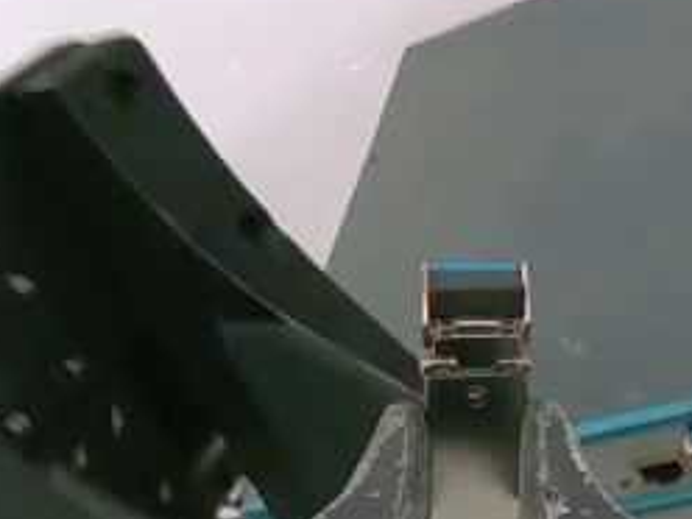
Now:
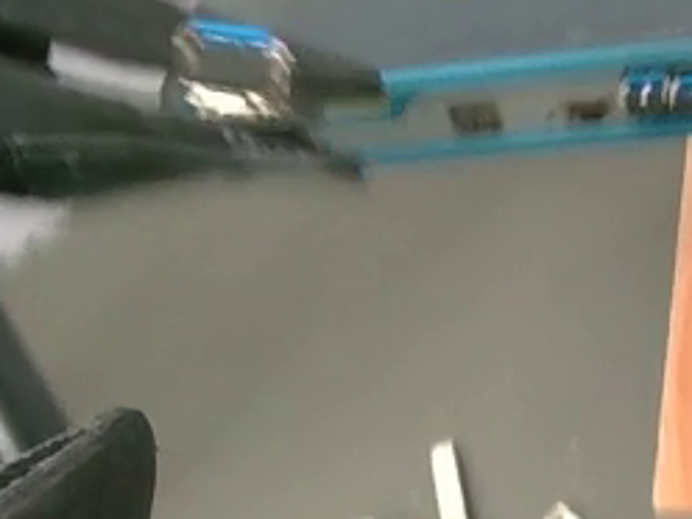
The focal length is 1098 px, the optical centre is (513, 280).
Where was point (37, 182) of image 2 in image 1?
moved
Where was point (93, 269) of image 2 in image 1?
out of view
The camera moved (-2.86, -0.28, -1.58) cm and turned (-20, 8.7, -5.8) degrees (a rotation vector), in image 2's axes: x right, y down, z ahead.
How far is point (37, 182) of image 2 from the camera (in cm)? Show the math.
Match in image 1: it moved, so can't triangulate
Depth by eye ≈ 19.2 cm
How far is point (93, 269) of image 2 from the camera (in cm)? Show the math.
Match in image 1: out of view, so can't triangulate
Depth by eye ≈ 79.5 cm
